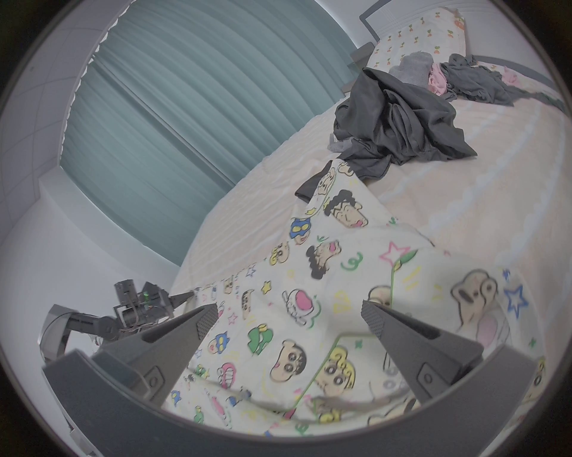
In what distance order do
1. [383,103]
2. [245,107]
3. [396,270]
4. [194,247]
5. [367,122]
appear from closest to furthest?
[396,270], [383,103], [367,122], [194,247], [245,107]

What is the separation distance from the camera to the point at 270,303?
20.2 cm

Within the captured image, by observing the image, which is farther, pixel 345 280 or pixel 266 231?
pixel 266 231

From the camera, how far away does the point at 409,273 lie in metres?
0.099

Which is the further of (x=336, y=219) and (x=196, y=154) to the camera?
(x=196, y=154)

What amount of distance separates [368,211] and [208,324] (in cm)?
18.0

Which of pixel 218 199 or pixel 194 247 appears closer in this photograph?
pixel 194 247

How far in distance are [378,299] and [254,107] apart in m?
1.446

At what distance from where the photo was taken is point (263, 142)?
4.051 ft

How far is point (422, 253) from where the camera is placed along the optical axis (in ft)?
0.318

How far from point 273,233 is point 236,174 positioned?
4.119ft

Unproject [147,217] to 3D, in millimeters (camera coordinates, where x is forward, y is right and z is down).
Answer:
(1518, -1728, -139)

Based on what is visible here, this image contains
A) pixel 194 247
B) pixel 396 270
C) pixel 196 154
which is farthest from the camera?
pixel 196 154

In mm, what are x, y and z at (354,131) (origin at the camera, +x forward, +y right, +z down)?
(240, 127, -179)

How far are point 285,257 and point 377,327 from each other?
0.590 ft

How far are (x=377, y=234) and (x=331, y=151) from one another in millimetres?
324

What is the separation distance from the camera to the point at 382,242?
122 millimetres

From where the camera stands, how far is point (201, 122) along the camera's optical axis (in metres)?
1.057

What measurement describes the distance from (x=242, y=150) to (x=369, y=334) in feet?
4.813

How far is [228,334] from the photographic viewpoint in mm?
231

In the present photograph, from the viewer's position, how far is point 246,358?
0.557ft

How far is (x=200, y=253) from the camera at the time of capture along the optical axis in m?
0.697

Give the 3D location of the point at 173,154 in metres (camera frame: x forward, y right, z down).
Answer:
(1.176, -1.066, -0.706)
